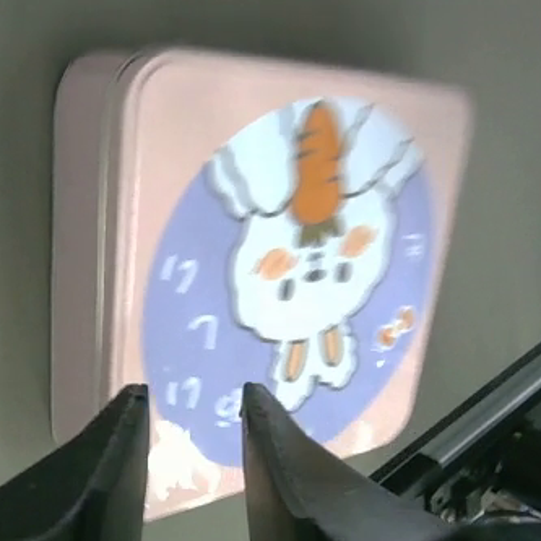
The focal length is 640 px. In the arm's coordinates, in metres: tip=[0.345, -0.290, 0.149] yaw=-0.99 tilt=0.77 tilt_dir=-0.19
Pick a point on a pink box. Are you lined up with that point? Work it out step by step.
Pink box: pixel (255, 207)
Going straight down, the gripper lands at: (10, 271)
Gap right in the picture ≈ 0.077 m
Gap up in the picture ≈ 0.027 m
Picture right, in the arm's axes = (cos(yaw), sin(yaw)) = (cos(-0.99), sin(-0.99)) = (0.549, -0.836)
Picture up, in the arm's axes = (-sin(yaw), cos(yaw)) = (0.836, 0.549)
Move = gap right · picture right + gap up · picture up = 0.077 · (0.549, -0.836) + 0.027 · (0.836, 0.549) = (0.065, -0.050) m
New position = tip + move = (0.345, -0.290) + (0.065, -0.050) = (0.410, -0.340) m
Length of the move = √(0.065² + (-0.050)²) = 0.082 m
Lined up (within 0.02 m)? 0.082 ≥ 0.02, so no
